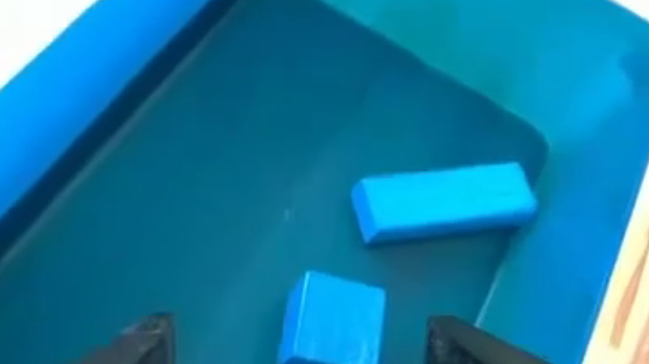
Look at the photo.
**Question:** Where, right or left, would the blue block at (431, 202) be in a left-right mirrored copy of the picture?
(A) right (B) left
**Answer:** B

**Question:** Would a small pan to the right move the blue block at (431, 202) closer to the edge of the picture?
(A) no (B) yes
**Answer:** A

